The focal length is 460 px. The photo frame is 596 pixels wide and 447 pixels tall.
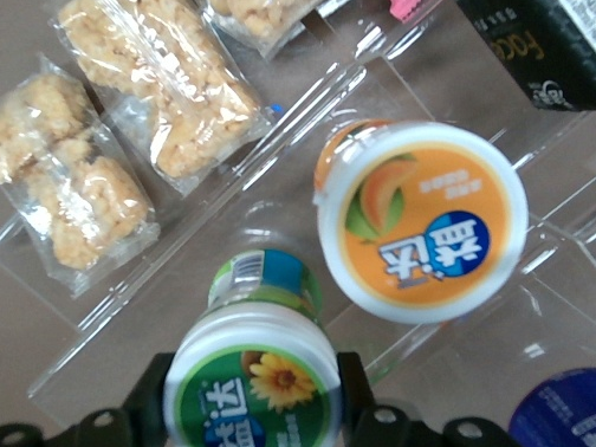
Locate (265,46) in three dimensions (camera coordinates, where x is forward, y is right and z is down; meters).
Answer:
(0.228, -0.017, -0.090)

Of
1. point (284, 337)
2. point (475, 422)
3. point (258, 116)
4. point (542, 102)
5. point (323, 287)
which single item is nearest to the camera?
point (475, 422)

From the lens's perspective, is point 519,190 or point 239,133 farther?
point 239,133

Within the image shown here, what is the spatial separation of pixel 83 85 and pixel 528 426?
0.283 meters

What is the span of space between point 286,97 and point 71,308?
0.205 metres

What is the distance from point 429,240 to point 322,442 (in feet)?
0.188

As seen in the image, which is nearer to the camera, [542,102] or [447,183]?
[447,183]

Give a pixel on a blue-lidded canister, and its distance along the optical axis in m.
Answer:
(591, 439), 0.130 m

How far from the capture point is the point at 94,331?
31.5 centimetres

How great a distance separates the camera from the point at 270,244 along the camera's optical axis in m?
0.293

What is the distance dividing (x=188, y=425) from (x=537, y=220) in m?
0.259

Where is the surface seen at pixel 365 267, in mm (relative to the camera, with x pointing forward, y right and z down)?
(124, 18, 12)

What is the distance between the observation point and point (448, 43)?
0.854ft

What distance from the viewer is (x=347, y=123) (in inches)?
10.72

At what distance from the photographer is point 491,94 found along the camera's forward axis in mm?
267

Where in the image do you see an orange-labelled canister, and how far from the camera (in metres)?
(426, 219), 0.121 metres

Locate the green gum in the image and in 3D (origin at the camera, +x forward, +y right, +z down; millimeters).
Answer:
(250, 408), at (130, -14, 53)

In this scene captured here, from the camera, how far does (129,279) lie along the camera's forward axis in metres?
0.303

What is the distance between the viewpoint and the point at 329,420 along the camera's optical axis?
105 millimetres

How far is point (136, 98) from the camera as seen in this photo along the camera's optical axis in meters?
0.240
